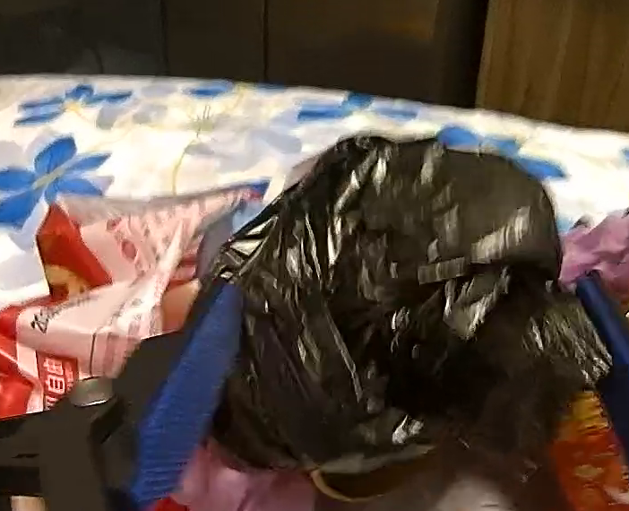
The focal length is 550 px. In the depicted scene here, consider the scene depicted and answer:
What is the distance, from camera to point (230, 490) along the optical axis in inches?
5.20

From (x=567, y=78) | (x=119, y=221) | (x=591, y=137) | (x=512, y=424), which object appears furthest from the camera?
(x=567, y=78)

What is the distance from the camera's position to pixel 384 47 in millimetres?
839

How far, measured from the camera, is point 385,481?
0.171m

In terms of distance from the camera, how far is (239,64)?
1071 mm

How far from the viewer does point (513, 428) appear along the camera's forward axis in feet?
0.330

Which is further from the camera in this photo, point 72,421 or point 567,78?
point 567,78

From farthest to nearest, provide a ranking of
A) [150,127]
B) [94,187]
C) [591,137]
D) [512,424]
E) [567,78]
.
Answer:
1. [567,78]
2. [591,137]
3. [150,127]
4. [94,187]
5. [512,424]

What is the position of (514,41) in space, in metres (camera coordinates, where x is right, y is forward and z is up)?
(0.331, 0.817, 0.352)

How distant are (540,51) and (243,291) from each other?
2.783 ft

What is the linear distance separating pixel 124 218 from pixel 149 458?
0.323 feet

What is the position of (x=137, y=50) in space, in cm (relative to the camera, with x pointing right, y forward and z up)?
(-45.3, 123.5, 47.9)

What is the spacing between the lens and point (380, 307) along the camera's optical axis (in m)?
0.109

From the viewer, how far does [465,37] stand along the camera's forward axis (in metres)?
0.837

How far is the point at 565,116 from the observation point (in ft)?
2.721

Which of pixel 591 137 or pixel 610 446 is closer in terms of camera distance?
pixel 610 446

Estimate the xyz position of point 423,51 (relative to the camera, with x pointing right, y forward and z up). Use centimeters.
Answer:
(16.8, 80.2, 31.8)

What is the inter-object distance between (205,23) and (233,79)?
0.451ft

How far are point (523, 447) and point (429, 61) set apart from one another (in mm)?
798

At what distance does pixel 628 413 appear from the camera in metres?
0.077

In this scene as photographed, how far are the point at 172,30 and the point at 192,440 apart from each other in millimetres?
1252

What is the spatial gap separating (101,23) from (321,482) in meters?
1.239

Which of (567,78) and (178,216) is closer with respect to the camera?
(178,216)
